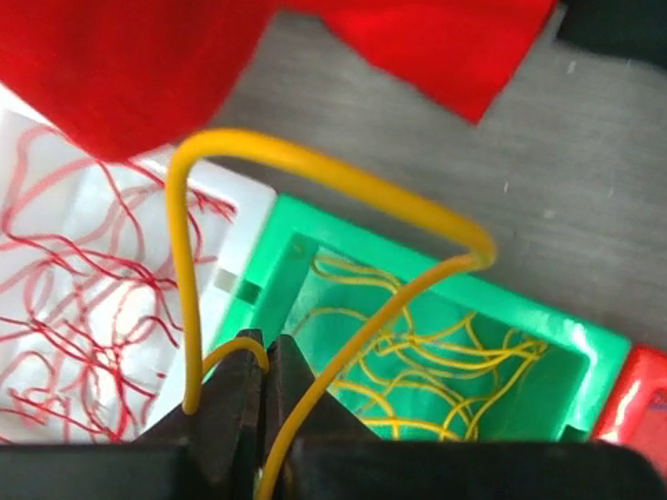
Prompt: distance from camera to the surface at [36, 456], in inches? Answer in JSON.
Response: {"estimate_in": 1.3}

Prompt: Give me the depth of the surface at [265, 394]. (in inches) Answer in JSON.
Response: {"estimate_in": 4.0}

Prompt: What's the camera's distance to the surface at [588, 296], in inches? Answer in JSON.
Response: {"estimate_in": 10.5}

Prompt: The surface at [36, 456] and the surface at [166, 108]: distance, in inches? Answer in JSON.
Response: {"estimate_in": 5.0}

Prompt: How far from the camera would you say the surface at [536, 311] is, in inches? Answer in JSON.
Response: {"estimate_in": 7.6}

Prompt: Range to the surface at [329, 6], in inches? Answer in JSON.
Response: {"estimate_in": 10.5}

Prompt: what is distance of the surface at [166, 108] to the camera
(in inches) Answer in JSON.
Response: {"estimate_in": 5.8}

